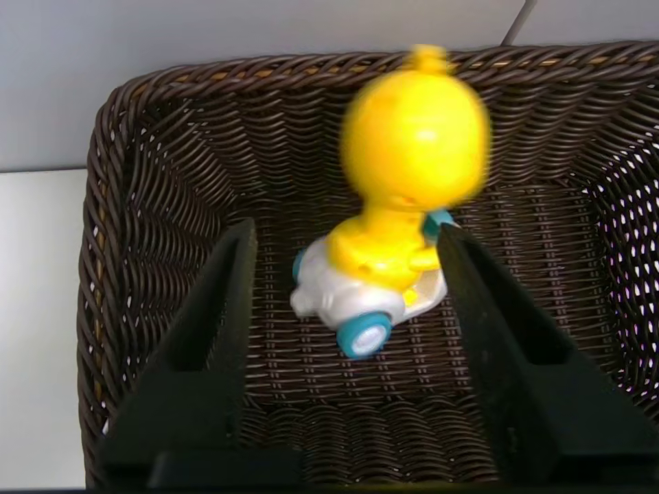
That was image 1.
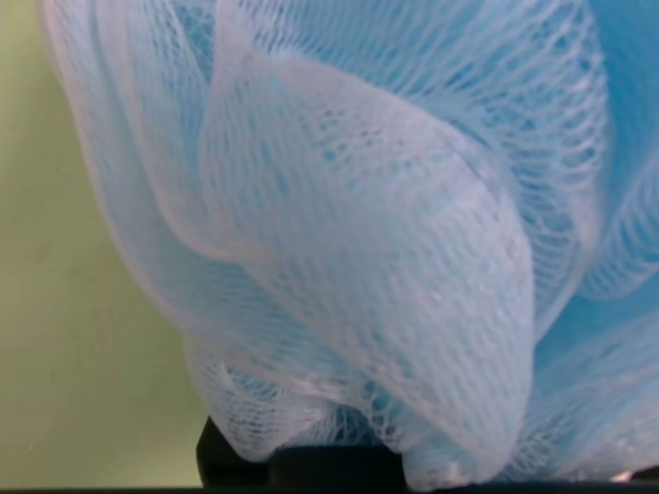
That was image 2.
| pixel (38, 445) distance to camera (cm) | 17.3 |
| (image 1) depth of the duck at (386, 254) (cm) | 20.5 |
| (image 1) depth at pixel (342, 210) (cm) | 28.5 |
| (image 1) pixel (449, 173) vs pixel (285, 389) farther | pixel (285, 389) |
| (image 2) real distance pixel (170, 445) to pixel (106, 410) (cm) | 3.1 |
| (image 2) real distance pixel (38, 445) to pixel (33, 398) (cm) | 1.9 |
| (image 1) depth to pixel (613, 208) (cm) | 26.9 |
